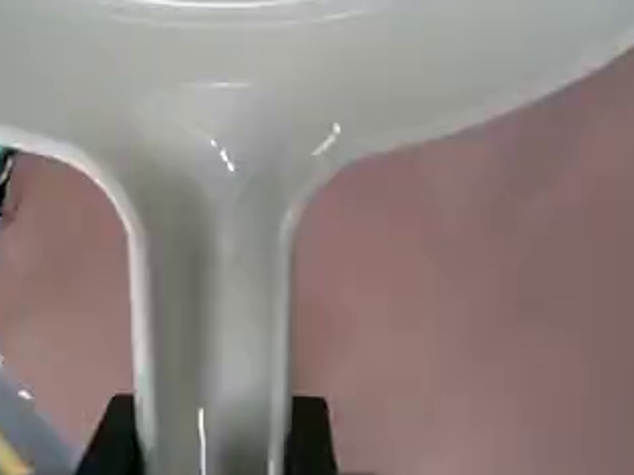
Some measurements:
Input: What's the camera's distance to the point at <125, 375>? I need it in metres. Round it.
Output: 0.93 m
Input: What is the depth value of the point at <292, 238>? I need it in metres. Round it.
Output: 0.14 m
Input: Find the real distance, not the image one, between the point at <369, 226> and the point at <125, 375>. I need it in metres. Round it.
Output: 0.46 m
